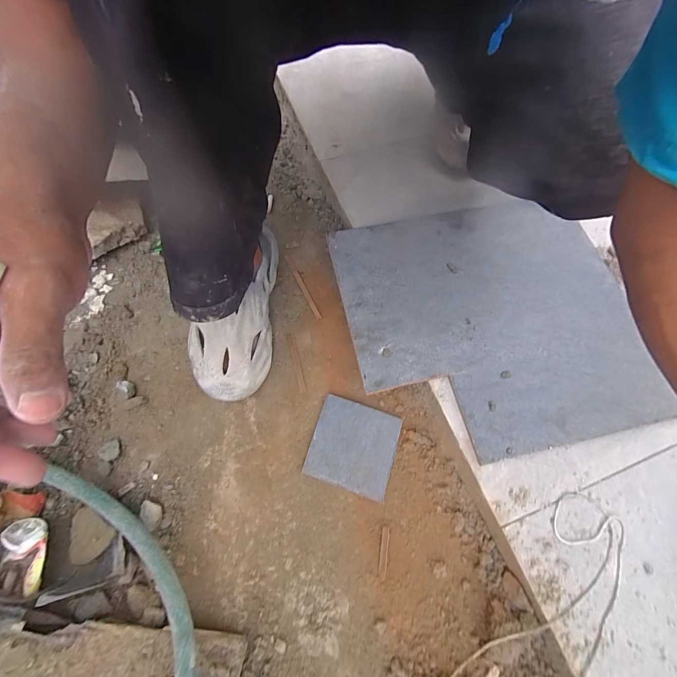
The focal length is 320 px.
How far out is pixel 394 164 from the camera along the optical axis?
586 millimetres

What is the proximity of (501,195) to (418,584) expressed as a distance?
576 millimetres

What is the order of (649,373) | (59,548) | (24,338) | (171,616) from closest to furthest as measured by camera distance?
(24,338), (171,616), (59,548), (649,373)

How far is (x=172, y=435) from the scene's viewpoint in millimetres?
436

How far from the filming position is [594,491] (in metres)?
0.375

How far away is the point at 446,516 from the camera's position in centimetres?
40.9

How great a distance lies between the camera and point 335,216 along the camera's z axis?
1.865 ft

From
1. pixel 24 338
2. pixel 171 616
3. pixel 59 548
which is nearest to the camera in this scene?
pixel 24 338

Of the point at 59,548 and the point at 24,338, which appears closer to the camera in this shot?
the point at 24,338

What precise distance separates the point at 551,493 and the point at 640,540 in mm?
97

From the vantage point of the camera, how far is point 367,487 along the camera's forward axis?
0.413m

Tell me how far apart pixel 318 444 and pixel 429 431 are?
6.03 inches

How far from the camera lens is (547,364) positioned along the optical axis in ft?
1.380

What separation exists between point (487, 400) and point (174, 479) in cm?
40.9

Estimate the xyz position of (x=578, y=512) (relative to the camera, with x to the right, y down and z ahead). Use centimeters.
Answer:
(27.2, 19.7, 36.7)

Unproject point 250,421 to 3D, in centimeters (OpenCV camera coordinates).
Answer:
(-12.3, 11.5, 45.1)

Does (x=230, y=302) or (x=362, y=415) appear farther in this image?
(x=362, y=415)

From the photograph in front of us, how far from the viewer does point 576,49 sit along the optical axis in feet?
0.872

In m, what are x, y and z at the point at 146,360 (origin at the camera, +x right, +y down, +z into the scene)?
(-0.286, 0.032, 0.481)

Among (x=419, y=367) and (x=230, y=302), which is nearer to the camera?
(x=230, y=302)

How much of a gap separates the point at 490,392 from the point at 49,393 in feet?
1.366

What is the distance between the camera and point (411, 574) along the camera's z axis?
0.390 meters

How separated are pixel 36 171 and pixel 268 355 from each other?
0.330 meters
